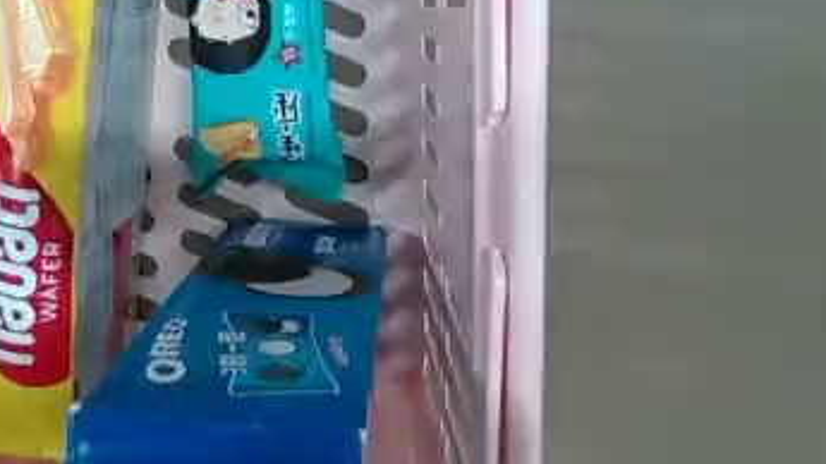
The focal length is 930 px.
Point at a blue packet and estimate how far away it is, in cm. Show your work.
Location: (221, 441)
Edges: (69, 418), (365, 442)
Span in pixels = sqrt((365 - 69)^2 + (442 - 418)^2) = 297 px
True span: about 6.0 cm
Distance from the camera = focal length * true span / span in pixels = 930 * 6.0 / 297 = 18.8 cm
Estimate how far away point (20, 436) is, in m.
0.277
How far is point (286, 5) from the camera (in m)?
0.304
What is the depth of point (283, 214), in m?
0.355
